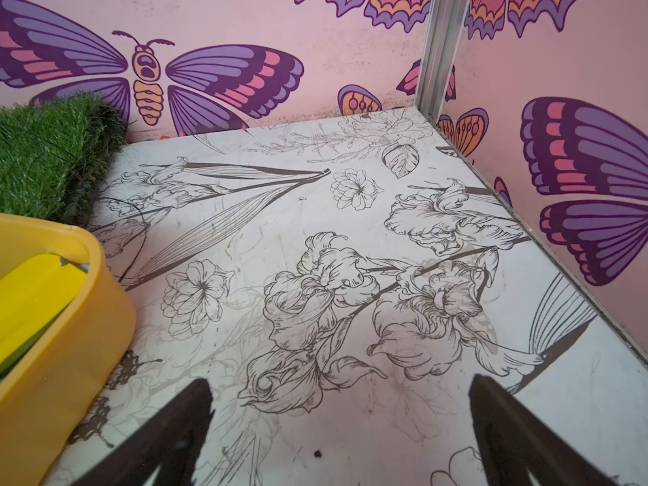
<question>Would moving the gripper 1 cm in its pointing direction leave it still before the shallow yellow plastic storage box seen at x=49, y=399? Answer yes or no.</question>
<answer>Yes</answer>
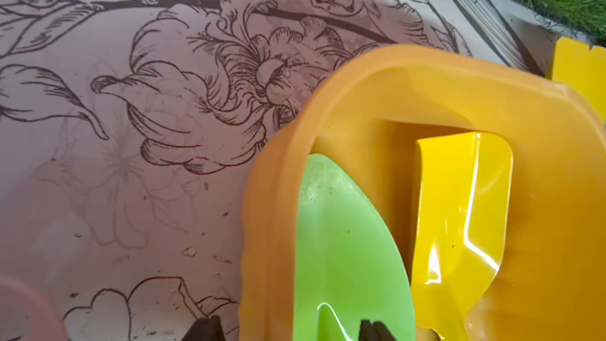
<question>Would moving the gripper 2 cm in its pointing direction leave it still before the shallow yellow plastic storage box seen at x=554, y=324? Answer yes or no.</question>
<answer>Yes</answer>
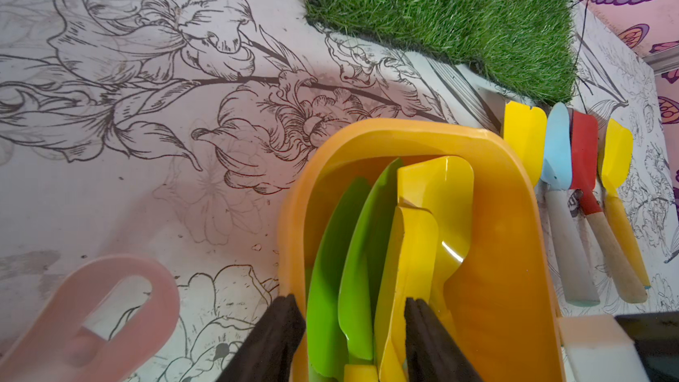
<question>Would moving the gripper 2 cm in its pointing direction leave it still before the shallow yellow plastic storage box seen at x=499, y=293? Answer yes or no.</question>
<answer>Yes</answer>
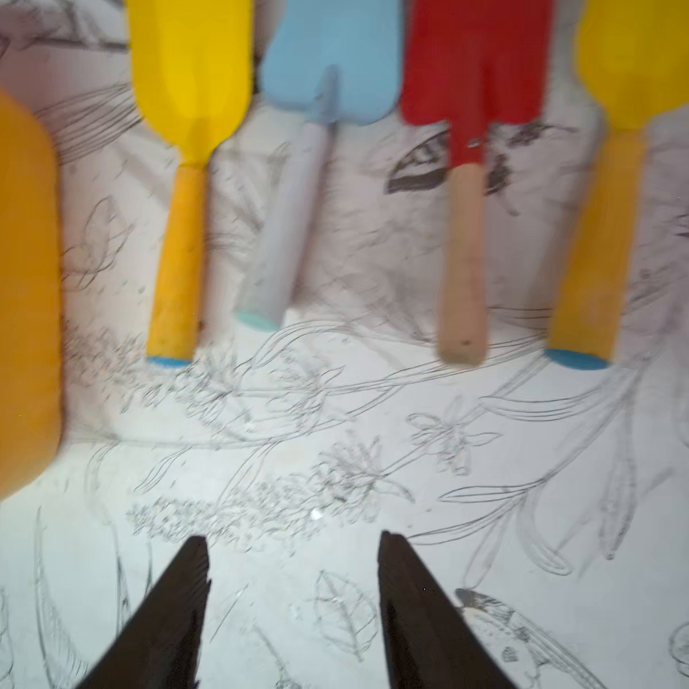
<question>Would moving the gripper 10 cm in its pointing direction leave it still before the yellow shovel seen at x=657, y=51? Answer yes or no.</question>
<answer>Yes</answer>
